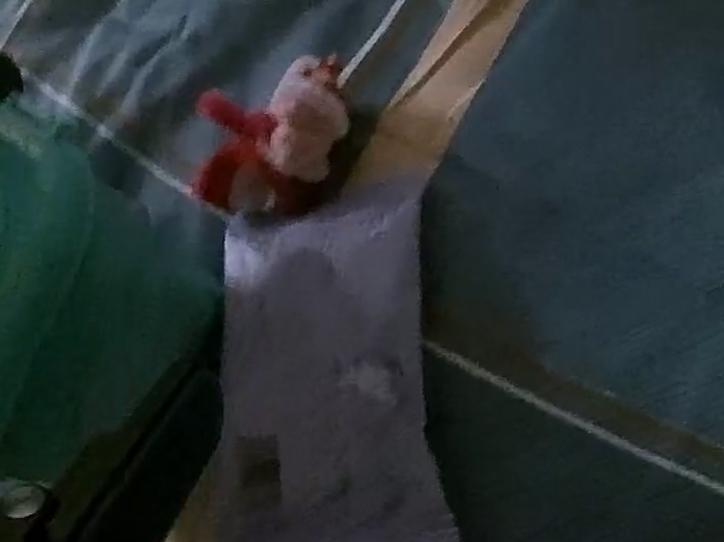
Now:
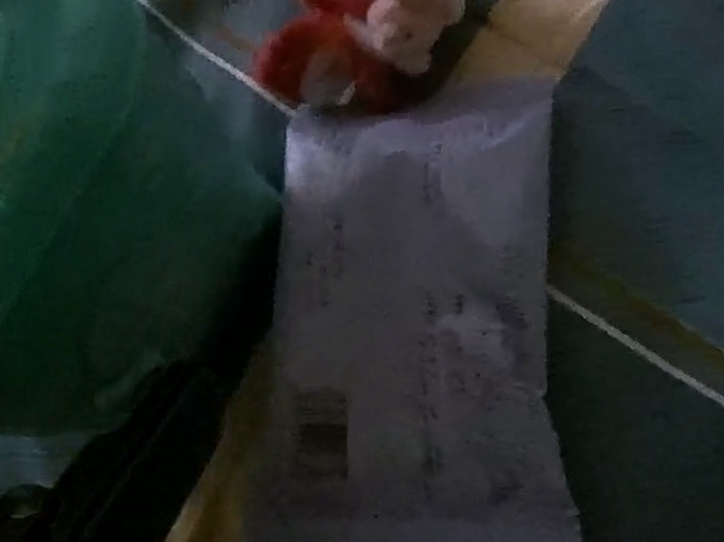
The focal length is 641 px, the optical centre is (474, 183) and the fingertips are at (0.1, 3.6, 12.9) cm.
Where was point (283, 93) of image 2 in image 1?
[219, 205]
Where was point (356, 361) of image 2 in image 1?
[283, 413]
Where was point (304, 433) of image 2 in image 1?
[248, 472]
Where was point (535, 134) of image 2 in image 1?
[406, 224]
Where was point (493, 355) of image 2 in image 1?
[383, 401]
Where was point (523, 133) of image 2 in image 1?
[396, 224]
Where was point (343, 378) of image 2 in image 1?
[273, 427]
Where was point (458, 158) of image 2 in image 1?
[348, 248]
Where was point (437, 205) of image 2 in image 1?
[334, 286]
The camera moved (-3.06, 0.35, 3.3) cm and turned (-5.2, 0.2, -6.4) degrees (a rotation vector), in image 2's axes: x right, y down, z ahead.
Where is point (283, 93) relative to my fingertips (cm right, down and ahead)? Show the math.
Match in image 1: (219, 205)
Lens distortion: too large to triangulate
Estimated depth ~ 14.7 cm
Right of the camera ~ -4.6 cm
Down from the camera ~ -2.1 cm
Offset = (right, down, depth) - fingertips = (-4.6, -2.1, 14.7) - (0.1, 3.6, 12.9) = (-4.7, -5.7, 1.8) cm
Between the fingers? no
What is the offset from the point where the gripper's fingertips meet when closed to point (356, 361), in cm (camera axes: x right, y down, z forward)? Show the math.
Match in image 1: (283, 413)
Lens distortion: too large to triangulate
Estimated depth ~ 11.8 cm
Right of the camera ~ -2.3 cm
Down from the camera ~ 3.4 cm
Offset = (right, down, depth) - fingertips = (-2.3, 3.4, 11.8) - (0.1, 3.6, 12.9) = (-2.4, -0.2, -1.1) cm
Between the fingers? maybe
